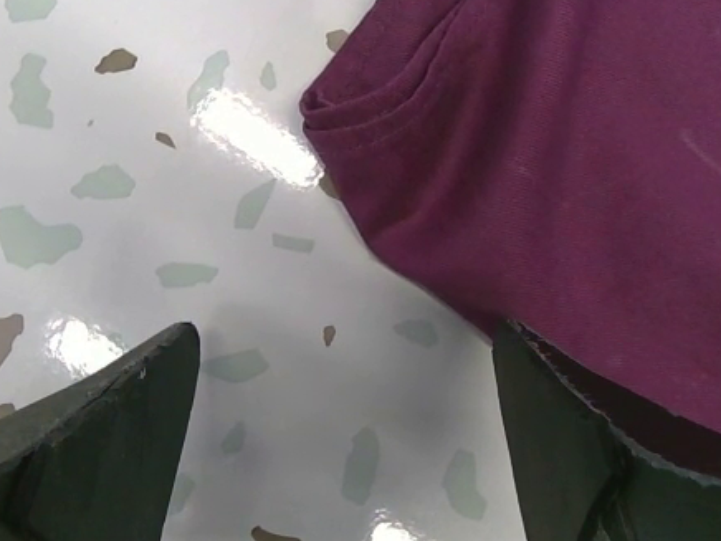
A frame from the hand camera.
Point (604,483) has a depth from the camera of 8.3 cm.
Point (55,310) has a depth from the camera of 16.2 cm.
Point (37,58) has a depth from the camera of 16.0 cm.
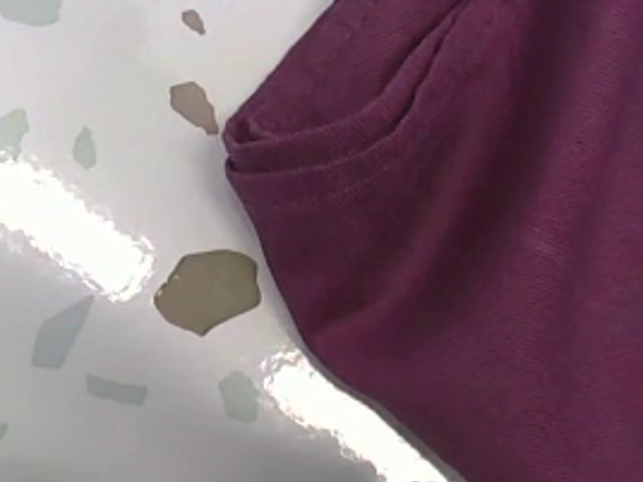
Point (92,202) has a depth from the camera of 16.3 cm.
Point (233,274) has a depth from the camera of 16.5 cm.
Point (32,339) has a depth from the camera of 15.7 cm.
